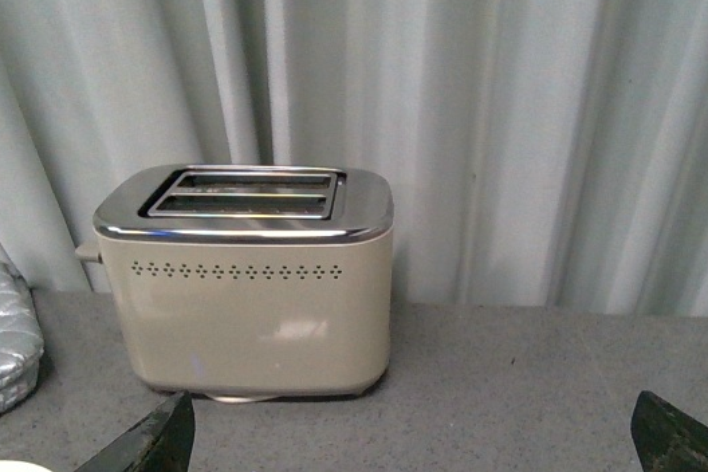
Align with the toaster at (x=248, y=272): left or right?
left
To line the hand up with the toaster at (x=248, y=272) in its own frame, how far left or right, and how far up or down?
3.8 in left, 5.3 in down
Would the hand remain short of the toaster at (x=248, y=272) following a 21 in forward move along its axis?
no
